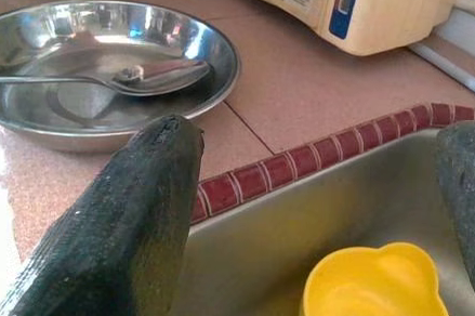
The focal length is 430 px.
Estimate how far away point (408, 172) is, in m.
0.336
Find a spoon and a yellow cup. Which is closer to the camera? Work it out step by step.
Spoon: pixel (100, 80), depth ~ 27.4 cm
Yellow cup: pixel (374, 312), depth ~ 30.9 cm
Comparison: 27.4 < 30.9
Closer to the camera: spoon
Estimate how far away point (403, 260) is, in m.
0.341
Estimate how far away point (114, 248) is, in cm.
5.8
